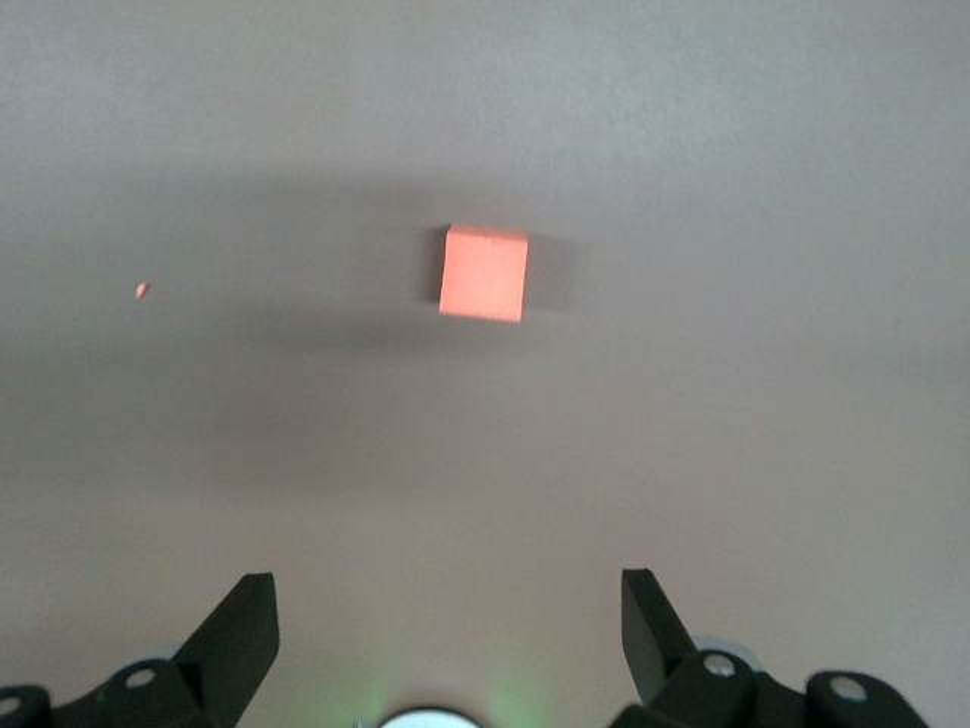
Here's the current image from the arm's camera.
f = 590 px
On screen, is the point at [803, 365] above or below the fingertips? above
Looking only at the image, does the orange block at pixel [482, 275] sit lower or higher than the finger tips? higher
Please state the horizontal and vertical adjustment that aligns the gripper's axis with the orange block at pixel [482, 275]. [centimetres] 0.9 to the right, 9.5 up
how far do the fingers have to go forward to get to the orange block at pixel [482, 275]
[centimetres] 29.0
